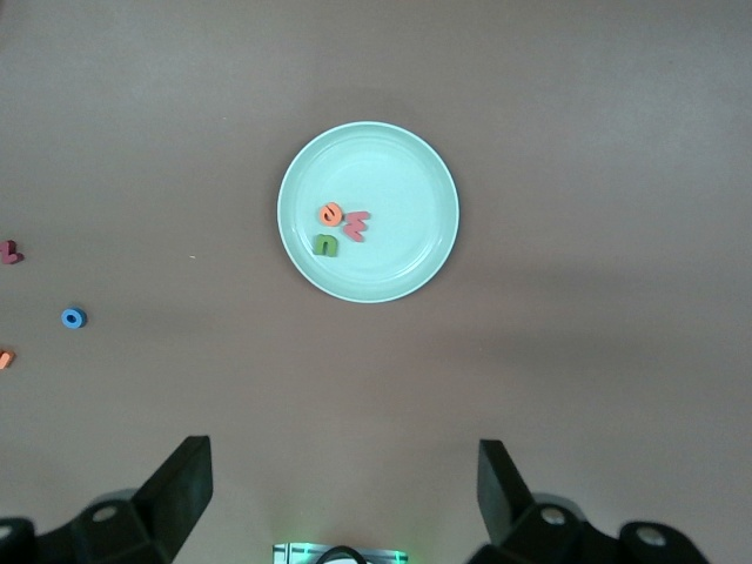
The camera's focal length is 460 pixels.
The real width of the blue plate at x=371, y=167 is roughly 0.20 m.
